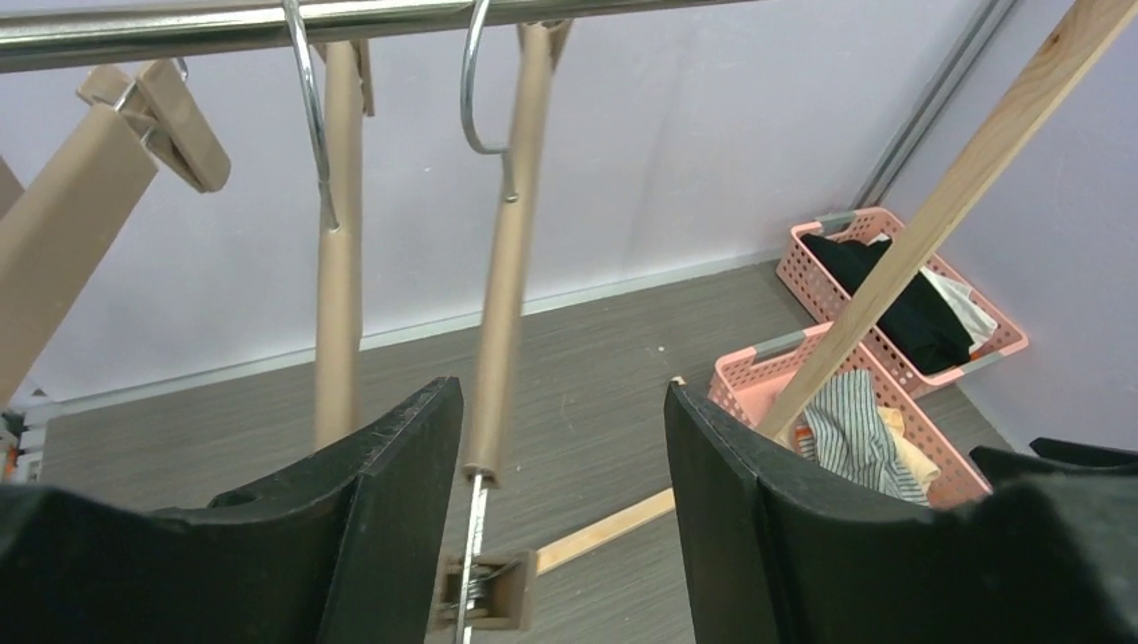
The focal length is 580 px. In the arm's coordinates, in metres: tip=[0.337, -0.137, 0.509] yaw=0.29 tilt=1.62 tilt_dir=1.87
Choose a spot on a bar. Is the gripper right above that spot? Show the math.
Bar: at (124, 36)
Spot straight below the gripper: below the picture
Offset right in the picture ≈ -0.122 m
Offset up in the picture ≈ 0.070 m
Picture right, in the arm's axes = (cos(yaw), sin(yaw)) = (cos(0.29), sin(0.29)) = (0.958, 0.286)
Picture up, in the arm's axes = (-sin(yaw), cos(yaw)) = (-0.286, 0.958)
Move = offset right × picture right + offset up × picture up = -0.122 × (0.958, 0.286) + 0.070 × (-0.286, 0.958) = (-0.137, 0.032) m
Goal = tip + move = (0.337, -0.137) + (-0.137, 0.032) = (0.200, -0.105) m
Length of the move = √((-0.137)² + 0.032²) = 0.141 m
Lined up (within 0.02 m)? 0.141 ≥ 0.02, so no
